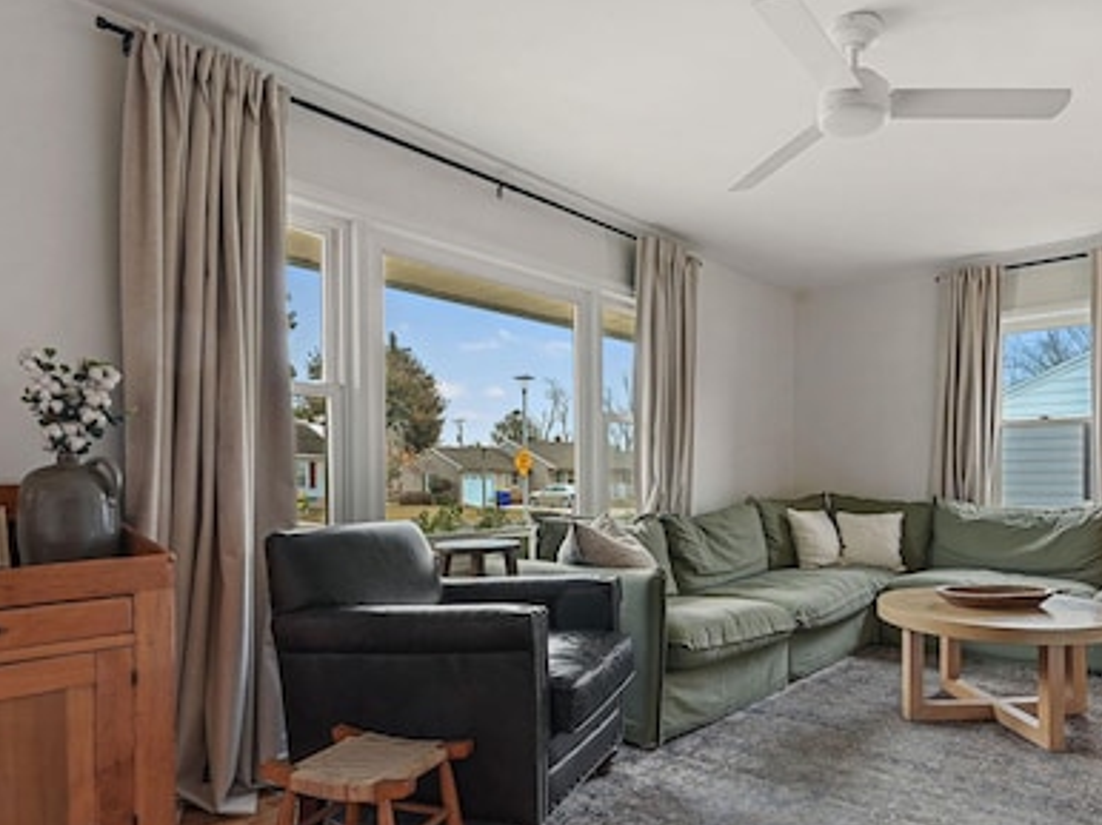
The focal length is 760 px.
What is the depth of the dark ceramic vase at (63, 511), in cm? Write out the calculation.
Opposite edges: (16, 513), (122, 513)
Physical size ≈ 26.3 cm
Size in the image = 122 - 16 = 106 px
Distance = focal length × physical size / size in the image = 760 × 26.3 / 106 = 188.6 cm
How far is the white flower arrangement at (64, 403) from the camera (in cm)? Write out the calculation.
Opposite edges: (55, 348), (56, 459)
Physical size ≈ 28.7 cm
Size in the image = √((56 - 55)² + (459 - 348)²) = 111 px
Distance = focal length × physical size / size in the image = 760 × 28.7 / 111 = 196.5 cm
